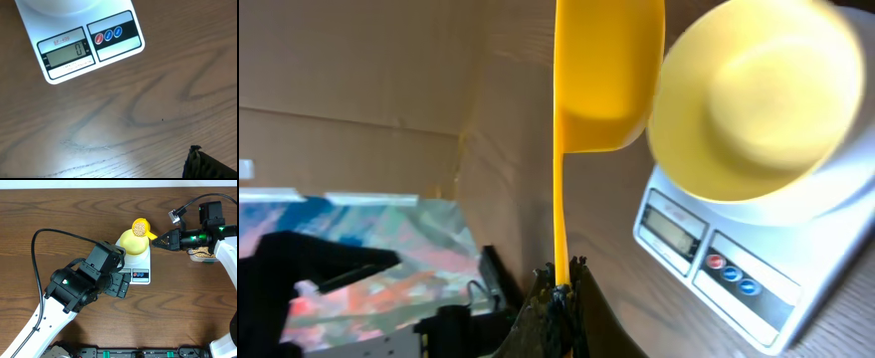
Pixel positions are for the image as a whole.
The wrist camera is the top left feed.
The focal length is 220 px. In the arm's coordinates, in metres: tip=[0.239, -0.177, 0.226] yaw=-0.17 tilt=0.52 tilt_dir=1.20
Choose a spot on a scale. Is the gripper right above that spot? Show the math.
Scale: pixel (73, 8)
Going straight down, the gripper lands at: (69, 116)
Error right in the picture: about 0.003 m
Error up in the picture: about 0.144 m
Picture right, in the arm's axes = (cos(yaw), sin(yaw)) = (cos(-0.17), sin(-0.17)) = (0.986, -0.169)
Picture up, in the arm's axes = (-sin(yaw), cos(yaw)) = (0.169, 0.986)
Move = error right * picture right + error up * picture up = 0.003 * (0.986, -0.169) + 0.144 * (0.169, 0.986) = (0.027, 0.141) m
Goal = tip + move = (0.239, -0.177) + (0.027, 0.141) = (0.266, -0.036) m
Length of the move = sqrt(0.027^2 + 0.141^2) = 0.144 m
Lined up (within 0.02 m)? 0.144 >= 0.02, so no
